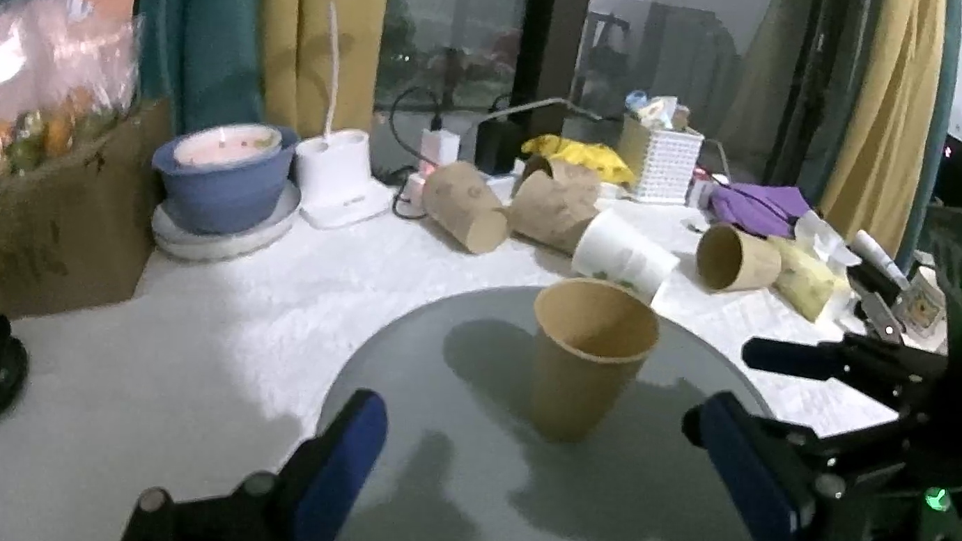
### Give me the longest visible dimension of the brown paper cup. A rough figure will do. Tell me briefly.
Best guess, 4 inches.

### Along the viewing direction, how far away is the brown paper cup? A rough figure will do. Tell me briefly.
8 inches.

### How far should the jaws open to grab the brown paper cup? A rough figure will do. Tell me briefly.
Maybe 2 inches.

